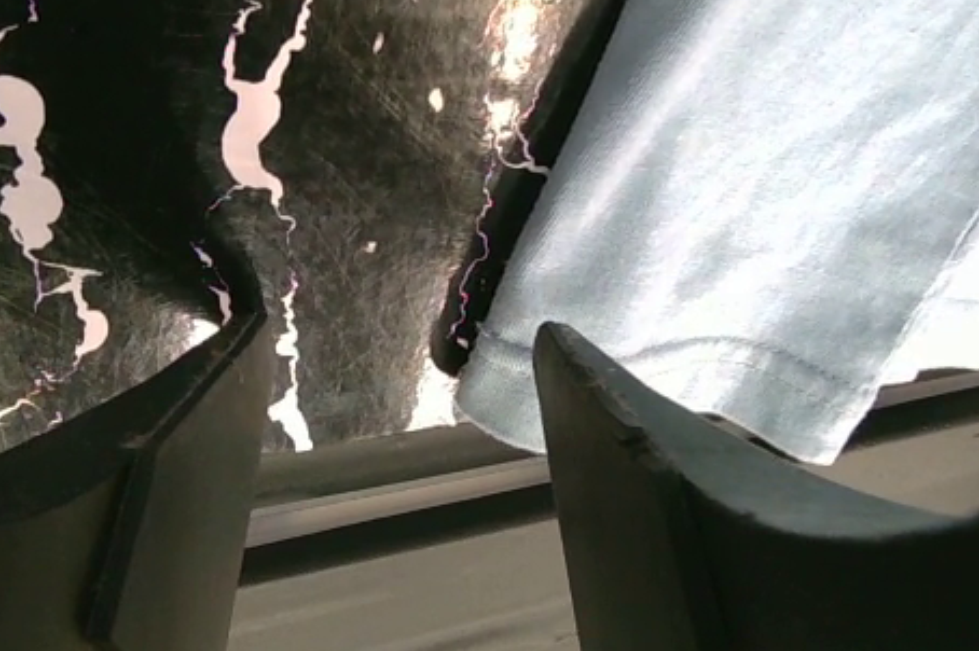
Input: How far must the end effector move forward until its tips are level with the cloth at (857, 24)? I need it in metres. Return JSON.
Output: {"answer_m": 0.051}
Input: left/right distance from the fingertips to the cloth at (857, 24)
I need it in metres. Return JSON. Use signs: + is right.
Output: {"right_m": 0.085}
